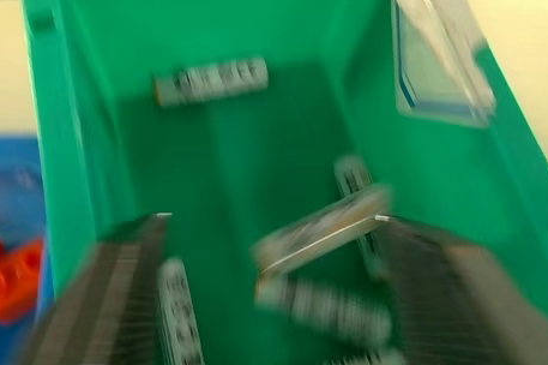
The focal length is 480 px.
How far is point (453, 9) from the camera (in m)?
0.119
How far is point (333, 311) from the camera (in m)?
0.169
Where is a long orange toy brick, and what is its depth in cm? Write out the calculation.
Position in the image: (6, 285)
Edge pixels: (2, 257), (29, 311)
Size in pixels = sqrt((29 - 2)^2 + (311 - 257)^2) = 60 px
Actual size: about 2.1 cm
Distance from the camera = focal length * actual size / size in pixels = 480 * 2.1 / 60 = 16.8 cm
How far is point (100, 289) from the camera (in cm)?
6.9
